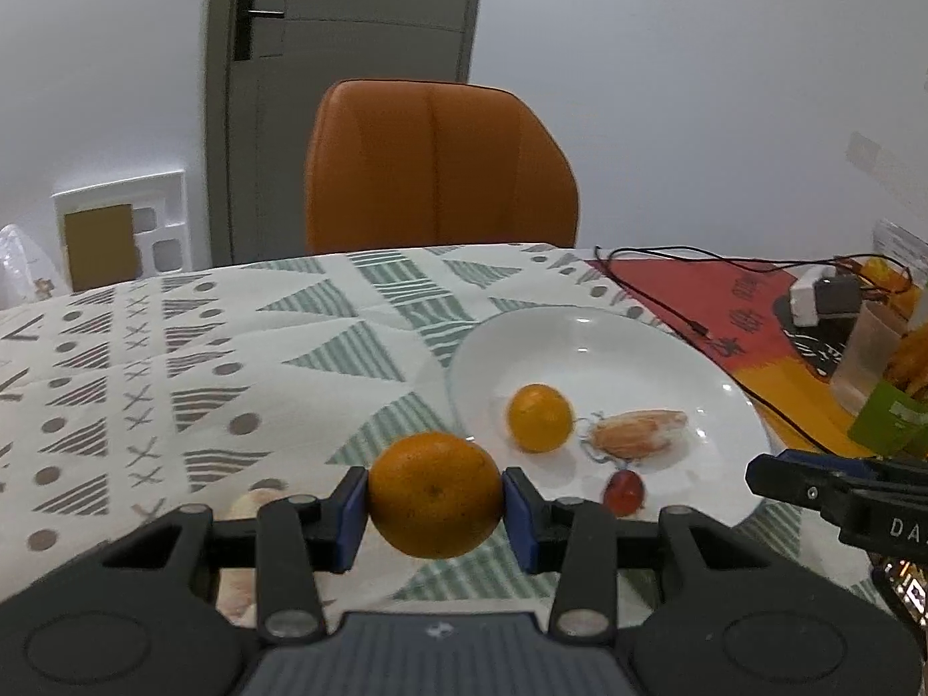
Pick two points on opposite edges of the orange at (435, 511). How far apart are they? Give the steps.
Real span ≈ 3.7 cm
Endpoints: (435, 432), (435, 560)
Span in pixels = 560 - 432 = 128 px
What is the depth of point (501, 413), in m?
0.291
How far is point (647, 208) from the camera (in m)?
1.008
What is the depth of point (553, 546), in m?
0.098
